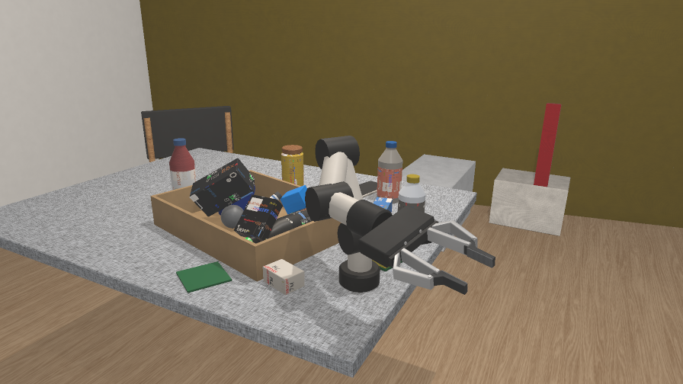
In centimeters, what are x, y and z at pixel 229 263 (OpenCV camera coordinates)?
(-22.7, 14.5, 94.6)

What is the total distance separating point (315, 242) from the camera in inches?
39.30

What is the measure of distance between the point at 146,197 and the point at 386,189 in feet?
2.23

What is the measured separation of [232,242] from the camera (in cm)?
92.1

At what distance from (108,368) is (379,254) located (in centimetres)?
156.7

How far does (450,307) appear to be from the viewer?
7.162 feet

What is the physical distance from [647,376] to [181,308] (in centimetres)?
178.5

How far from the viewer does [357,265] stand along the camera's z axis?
85.9cm

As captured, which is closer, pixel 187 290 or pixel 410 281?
pixel 410 281

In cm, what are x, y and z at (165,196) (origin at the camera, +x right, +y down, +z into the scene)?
(-43.0, 1.2, 114.1)

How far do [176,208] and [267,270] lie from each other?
0.31 meters

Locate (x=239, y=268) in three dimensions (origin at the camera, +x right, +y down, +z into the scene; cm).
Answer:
(-20.2, 15.2, 92.5)

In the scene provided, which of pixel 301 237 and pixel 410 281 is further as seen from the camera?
pixel 301 237

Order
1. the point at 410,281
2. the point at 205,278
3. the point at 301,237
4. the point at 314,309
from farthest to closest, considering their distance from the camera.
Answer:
the point at 301,237 > the point at 205,278 > the point at 314,309 > the point at 410,281

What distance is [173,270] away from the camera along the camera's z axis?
0.93 m

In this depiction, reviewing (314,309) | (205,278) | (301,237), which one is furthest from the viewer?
(301,237)

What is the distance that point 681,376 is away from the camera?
69.58 inches

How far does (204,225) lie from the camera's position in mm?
977

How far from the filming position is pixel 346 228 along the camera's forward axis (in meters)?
0.84

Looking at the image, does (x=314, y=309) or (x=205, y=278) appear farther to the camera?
(x=205, y=278)

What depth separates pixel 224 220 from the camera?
1.09 meters

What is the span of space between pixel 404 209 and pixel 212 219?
61.3 centimetres

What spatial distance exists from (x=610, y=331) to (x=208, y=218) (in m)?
1.81
